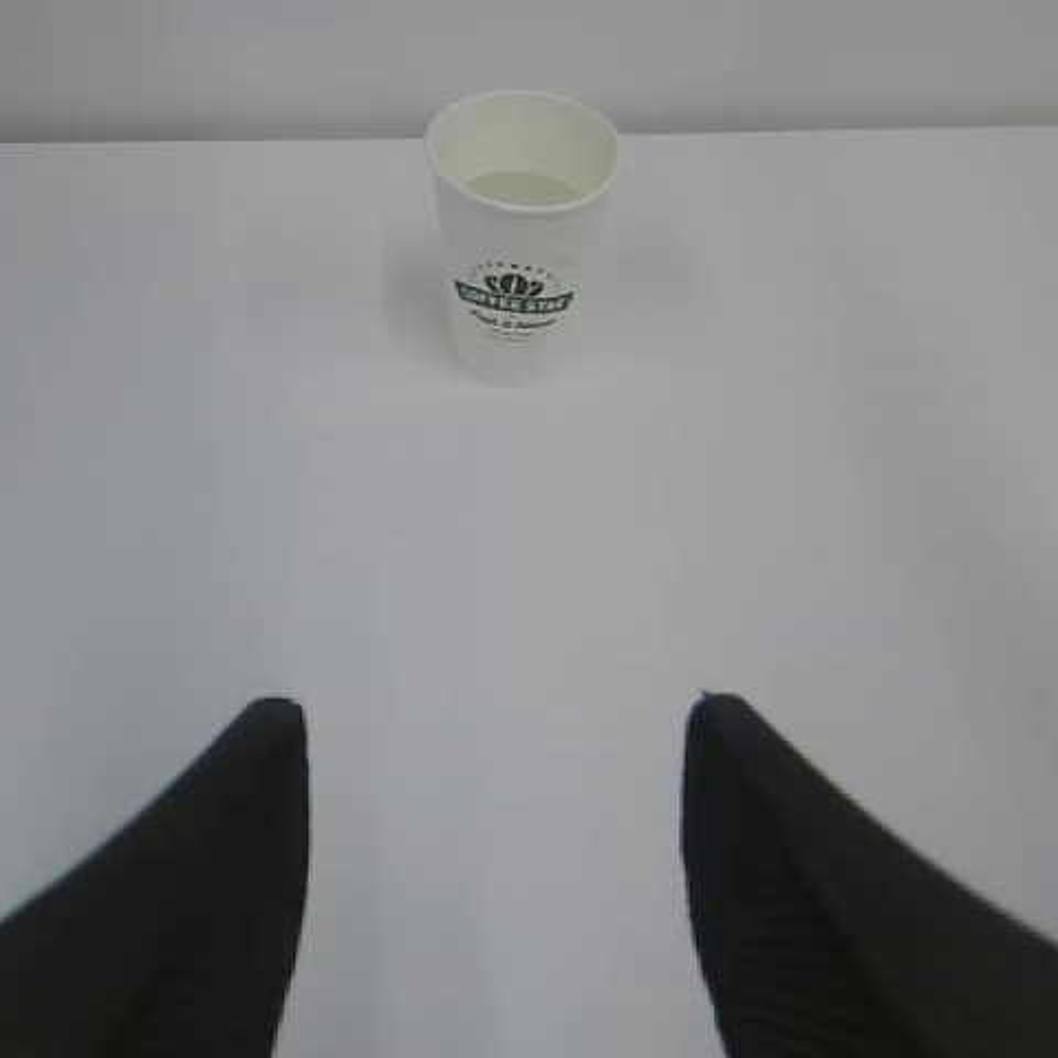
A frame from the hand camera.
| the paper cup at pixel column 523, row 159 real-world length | 128mm |
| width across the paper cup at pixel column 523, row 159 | 68mm |
